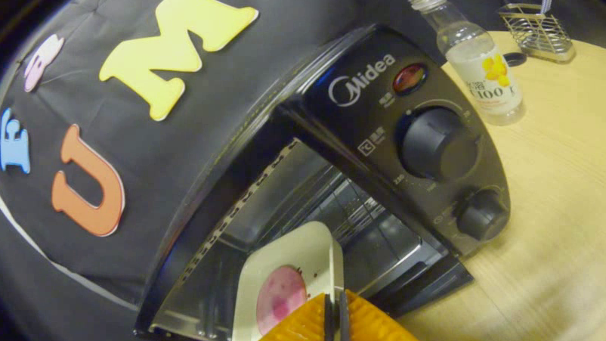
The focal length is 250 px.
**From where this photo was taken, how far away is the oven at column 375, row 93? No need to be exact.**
9 cm.

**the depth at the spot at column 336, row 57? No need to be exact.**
8 cm.

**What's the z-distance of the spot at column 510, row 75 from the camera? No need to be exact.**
17 cm.

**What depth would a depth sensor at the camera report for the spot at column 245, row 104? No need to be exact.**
49 cm.

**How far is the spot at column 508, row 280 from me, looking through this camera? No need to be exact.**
13 cm.

